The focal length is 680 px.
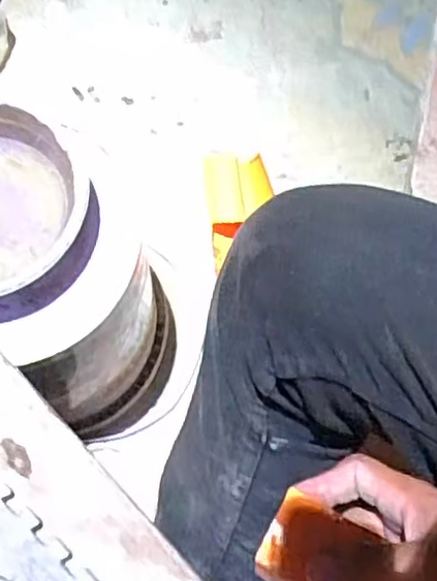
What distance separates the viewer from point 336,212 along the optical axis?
392 millimetres

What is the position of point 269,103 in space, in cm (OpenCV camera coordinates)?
(7.8, -29.9, 109.6)

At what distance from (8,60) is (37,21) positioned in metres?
0.090

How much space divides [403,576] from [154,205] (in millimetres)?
779

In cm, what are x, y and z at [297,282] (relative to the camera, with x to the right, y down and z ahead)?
(4.1, -0.5, 37.8)

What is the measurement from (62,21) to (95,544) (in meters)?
0.913

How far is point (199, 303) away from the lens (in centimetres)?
104.5

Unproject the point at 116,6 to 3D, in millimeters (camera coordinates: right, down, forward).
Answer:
(-173, -481, 1124)

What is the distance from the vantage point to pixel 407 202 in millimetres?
403

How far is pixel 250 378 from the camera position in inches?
17.15

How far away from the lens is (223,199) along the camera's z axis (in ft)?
3.402

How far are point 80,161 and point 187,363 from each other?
0.355 m

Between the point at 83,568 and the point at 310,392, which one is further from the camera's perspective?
the point at 83,568

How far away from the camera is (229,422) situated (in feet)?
1.530

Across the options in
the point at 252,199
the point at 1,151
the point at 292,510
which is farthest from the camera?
the point at 252,199

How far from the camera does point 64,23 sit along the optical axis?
3.655 feet

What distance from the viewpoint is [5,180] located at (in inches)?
25.57

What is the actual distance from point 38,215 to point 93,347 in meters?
0.163

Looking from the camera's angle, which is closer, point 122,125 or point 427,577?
point 427,577

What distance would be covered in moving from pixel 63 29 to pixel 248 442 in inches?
35.11

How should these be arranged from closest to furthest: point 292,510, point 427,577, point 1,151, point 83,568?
point 427,577, point 292,510, point 83,568, point 1,151

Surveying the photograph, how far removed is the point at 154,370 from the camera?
2.957 feet

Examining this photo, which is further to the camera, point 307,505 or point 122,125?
point 122,125
